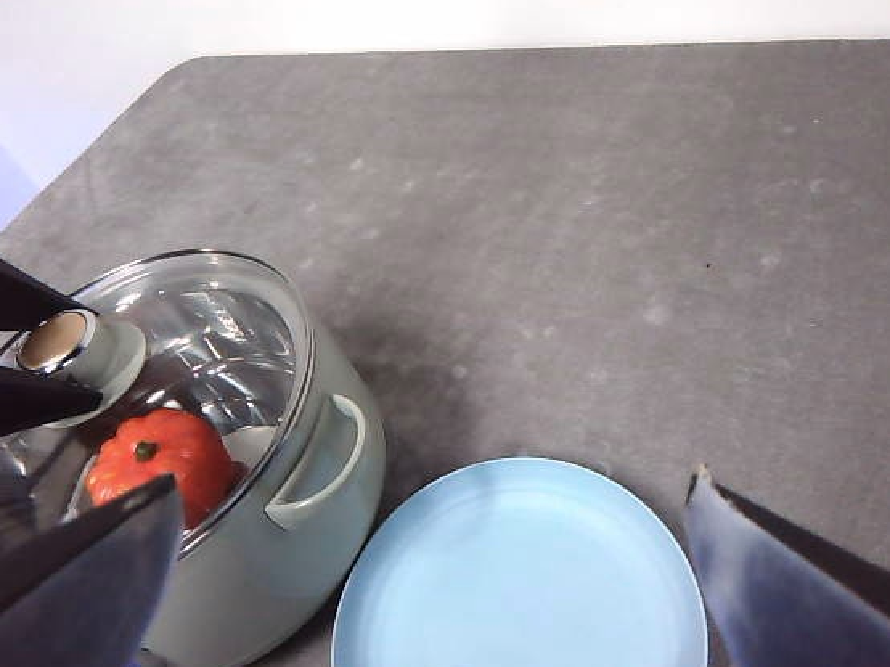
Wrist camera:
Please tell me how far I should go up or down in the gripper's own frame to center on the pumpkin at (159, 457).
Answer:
13.2cm down
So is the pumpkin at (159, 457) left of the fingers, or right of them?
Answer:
left
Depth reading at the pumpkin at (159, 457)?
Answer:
roughly 41.3cm
